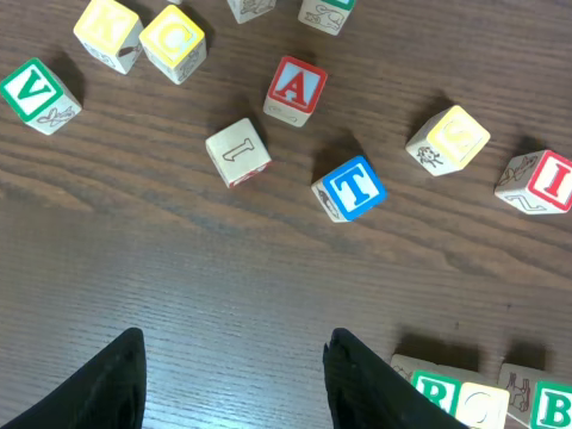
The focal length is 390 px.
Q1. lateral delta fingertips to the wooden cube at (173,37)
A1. 36 mm to the left

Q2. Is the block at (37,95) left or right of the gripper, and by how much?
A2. 116 mm to the left

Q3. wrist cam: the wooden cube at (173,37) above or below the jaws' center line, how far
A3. 66 mm up

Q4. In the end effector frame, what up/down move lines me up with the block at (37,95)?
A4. 35 mm up

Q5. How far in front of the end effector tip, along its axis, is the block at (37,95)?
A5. 166 mm

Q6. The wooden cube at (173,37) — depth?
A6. 232 mm

